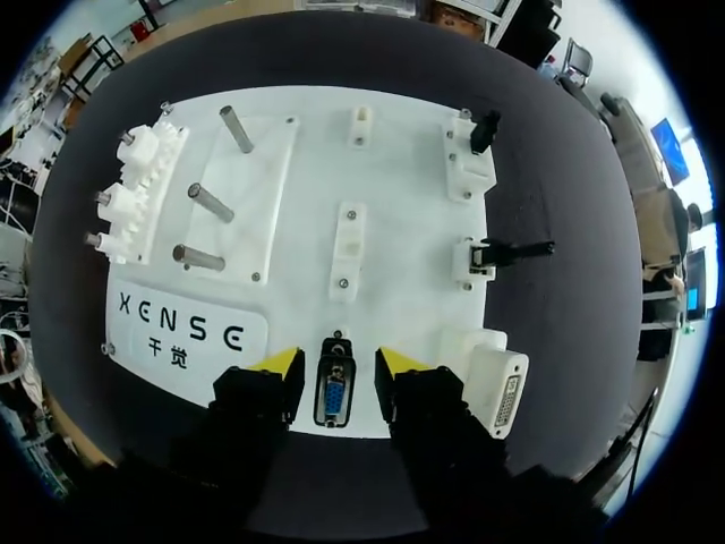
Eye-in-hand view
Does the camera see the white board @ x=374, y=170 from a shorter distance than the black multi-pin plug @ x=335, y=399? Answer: No.
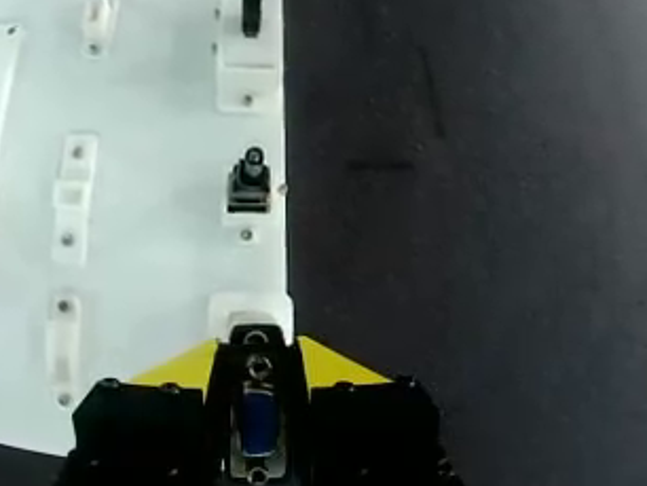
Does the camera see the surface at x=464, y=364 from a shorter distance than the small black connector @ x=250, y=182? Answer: No.
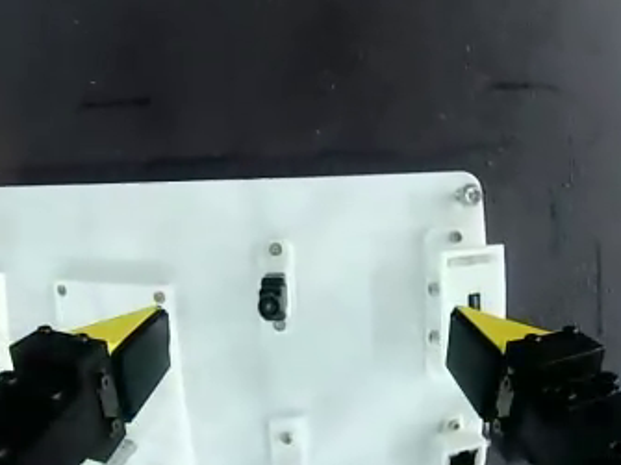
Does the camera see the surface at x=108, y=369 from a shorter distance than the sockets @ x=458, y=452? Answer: Yes.
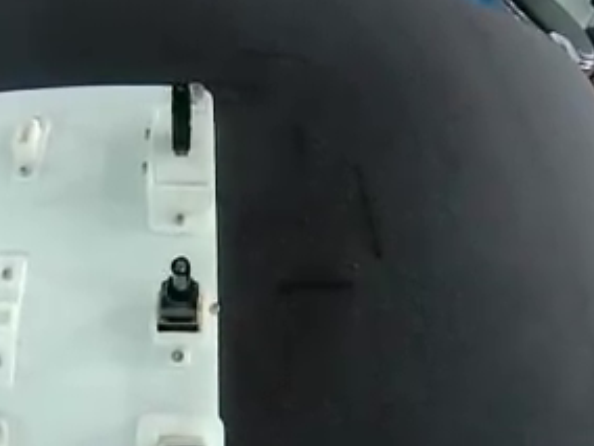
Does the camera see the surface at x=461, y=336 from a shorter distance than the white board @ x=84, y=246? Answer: No.
